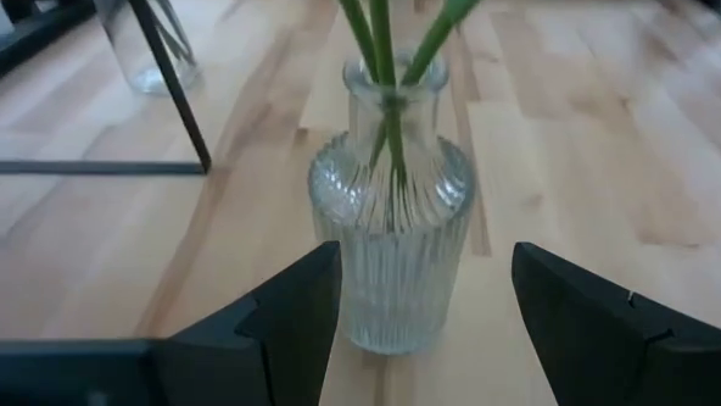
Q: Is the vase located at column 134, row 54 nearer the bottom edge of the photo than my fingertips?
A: no
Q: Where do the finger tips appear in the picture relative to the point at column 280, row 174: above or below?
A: below
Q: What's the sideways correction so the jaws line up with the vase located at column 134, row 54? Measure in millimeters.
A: 222 to the left
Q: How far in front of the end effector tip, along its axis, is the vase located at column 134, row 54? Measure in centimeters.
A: 24.0
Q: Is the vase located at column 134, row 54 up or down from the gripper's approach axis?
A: up
